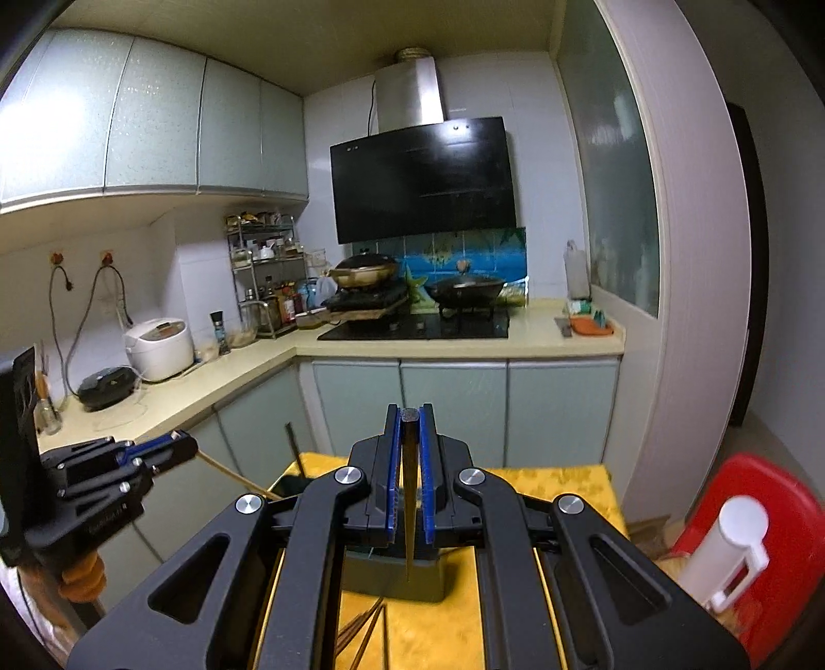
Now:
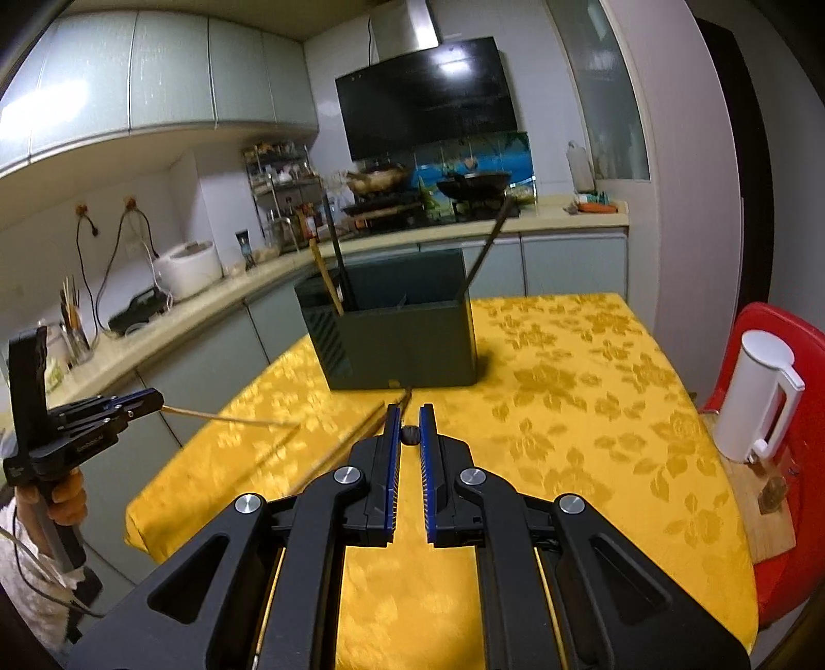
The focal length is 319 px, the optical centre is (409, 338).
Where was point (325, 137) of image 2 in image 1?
[314, 209]
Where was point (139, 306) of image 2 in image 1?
[108, 386]
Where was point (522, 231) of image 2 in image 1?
[511, 358]
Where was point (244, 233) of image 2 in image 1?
[219, 314]
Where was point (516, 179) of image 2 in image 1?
[509, 279]
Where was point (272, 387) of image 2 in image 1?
hidden
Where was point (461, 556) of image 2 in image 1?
out of view
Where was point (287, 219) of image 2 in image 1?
[265, 303]
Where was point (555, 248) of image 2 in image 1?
[543, 375]
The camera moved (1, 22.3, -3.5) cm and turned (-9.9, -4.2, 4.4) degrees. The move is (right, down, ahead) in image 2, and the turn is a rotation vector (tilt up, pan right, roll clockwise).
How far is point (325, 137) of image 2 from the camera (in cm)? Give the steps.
Match in image 1: (314, 209)
Lens distortion: too large to triangulate
Depth by eye ≈ 153.8 cm
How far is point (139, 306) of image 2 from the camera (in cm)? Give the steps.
Match in image 1: (108, 386)
Lens distortion: too large to triangulate
Depth by eye ≈ 81.8 cm
